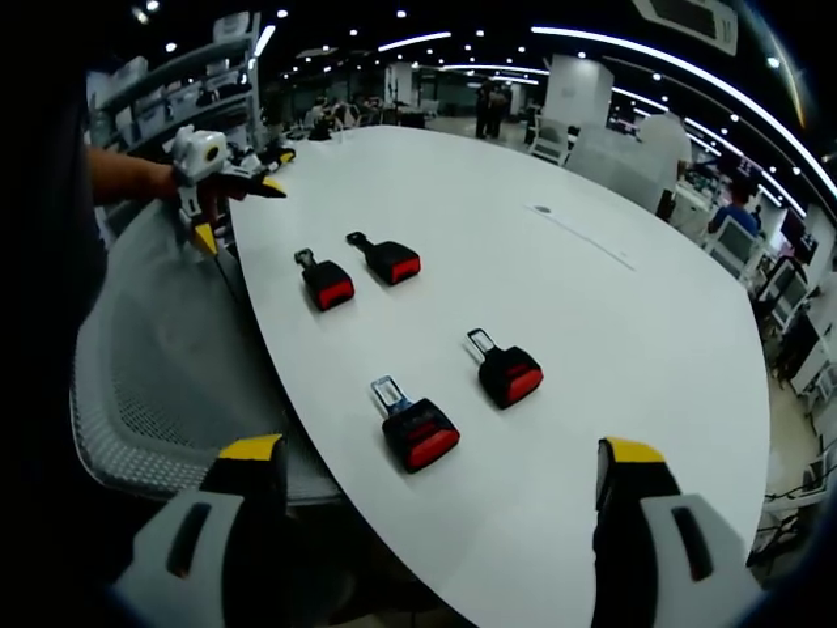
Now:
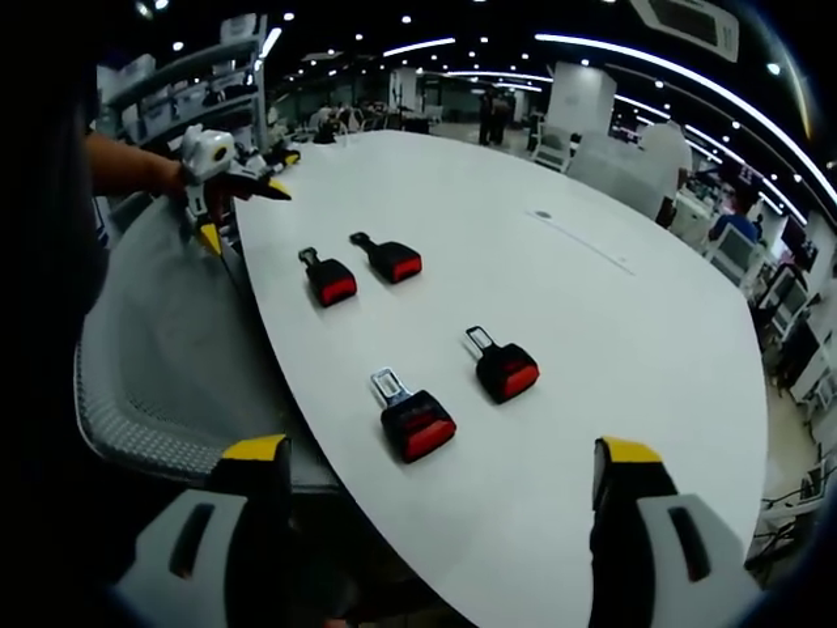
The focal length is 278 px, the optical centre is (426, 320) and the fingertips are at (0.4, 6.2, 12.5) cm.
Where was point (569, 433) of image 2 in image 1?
[573, 437]
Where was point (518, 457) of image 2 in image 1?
[522, 462]
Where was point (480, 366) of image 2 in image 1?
[483, 371]
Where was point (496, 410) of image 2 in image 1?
[499, 415]
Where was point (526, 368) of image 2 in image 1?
[529, 372]
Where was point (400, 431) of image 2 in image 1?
[403, 441]
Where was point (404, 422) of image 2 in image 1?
[406, 432]
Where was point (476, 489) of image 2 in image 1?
[480, 496]
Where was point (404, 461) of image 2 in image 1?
[407, 471]
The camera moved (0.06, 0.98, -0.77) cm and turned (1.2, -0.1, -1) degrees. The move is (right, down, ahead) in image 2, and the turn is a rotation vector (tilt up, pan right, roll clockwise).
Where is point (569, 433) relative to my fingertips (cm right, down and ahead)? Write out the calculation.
Same point in image 1: (573, 437)
Lens distortion: too large to triangulate
Depth ≈ 22.6 cm
Right of the camera ≈ 13.8 cm
Down from the camera ≈ 10.9 cm
Offset = (right, down, depth) - fingertips = (13.8, 10.9, 22.6) - (0.4, 6.2, 12.5) = (13.4, 4.7, 10.1) cm
Between the fingers? no
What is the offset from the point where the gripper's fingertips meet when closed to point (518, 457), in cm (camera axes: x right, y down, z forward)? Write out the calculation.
Same point in image 1: (522, 462)
Lens distortion: too large to triangulate
Depth ≈ 21.2 cm
Right of the camera ≈ 8.1 cm
Down from the camera ≈ 12.0 cm
Offset = (right, down, depth) - fingertips = (8.1, 12.0, 21.2) - (0.4, 6.2, 12.5) = (7.7, 5.8, 8.7) cm
Between the fingers? no
